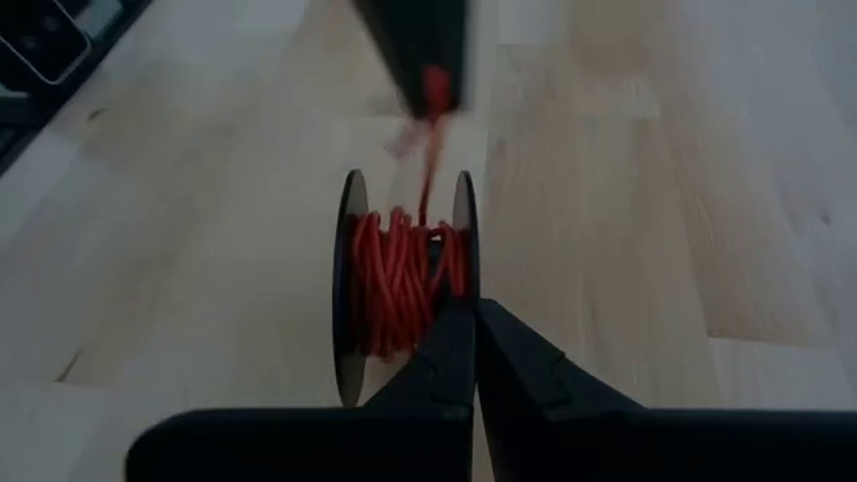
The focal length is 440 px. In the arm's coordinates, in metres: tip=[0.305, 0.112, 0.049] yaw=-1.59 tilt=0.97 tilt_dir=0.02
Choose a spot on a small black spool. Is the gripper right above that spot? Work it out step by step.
Small black spool: at (401, 289)
Spot straight below the gripper: (472, 383)
Offset right in the picture ≈ -0.019 m
Offset up in the picture ≈ 0.008 m
Picture right, in the arm's axes = (cos(yaw), sin(yaw)) = (cos(-1.59), sin(-1.59)) = (-0.019, -1.000)
Picture up, in the arm's axes = (-sin(yaw), cos(yaw)) = (1.000, -0.019)
Move = offset right × picture right + offset up × picture up = -0.019 × (-0.019, -1.000) + 0.008 × (1.000, -0.019) = (0.008, 0.019) m
Target = tip + move = (0.305, 0.112) + (0.008, 0.019) = (0.313, 0.131) m
Distance to move = √(0.008² + 0.019²) = 0.021 m
Lined up (within 0.02 m)? 0.021 ≥ 0.02, so no
